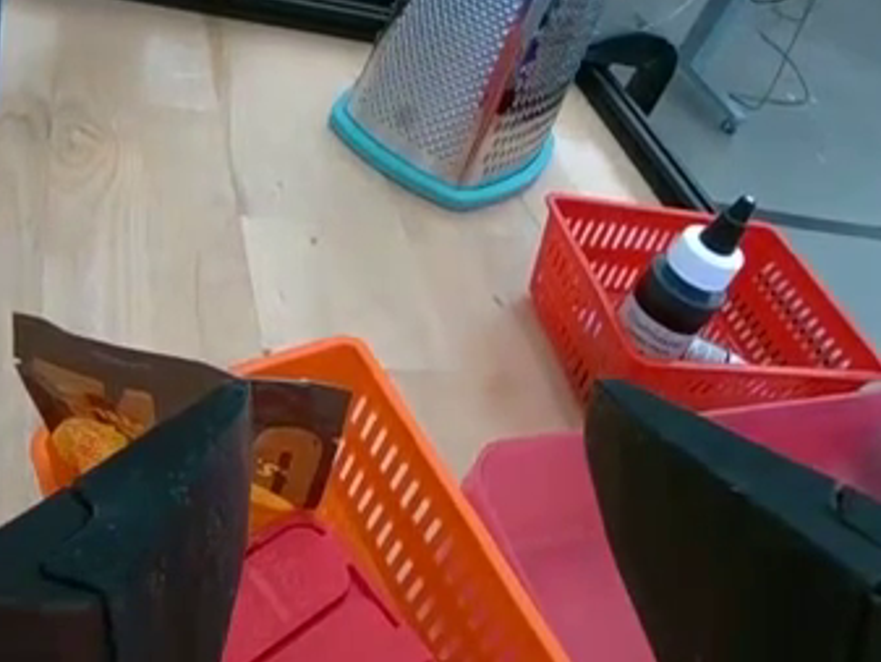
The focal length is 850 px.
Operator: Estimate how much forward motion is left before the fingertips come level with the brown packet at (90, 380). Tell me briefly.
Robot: Estimated 80 mm.
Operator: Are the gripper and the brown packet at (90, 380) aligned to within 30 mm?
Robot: No
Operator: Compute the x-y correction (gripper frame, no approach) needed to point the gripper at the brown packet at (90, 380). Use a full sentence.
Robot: It's 68 mm to the left and 38 mm down in the gripper's frame.
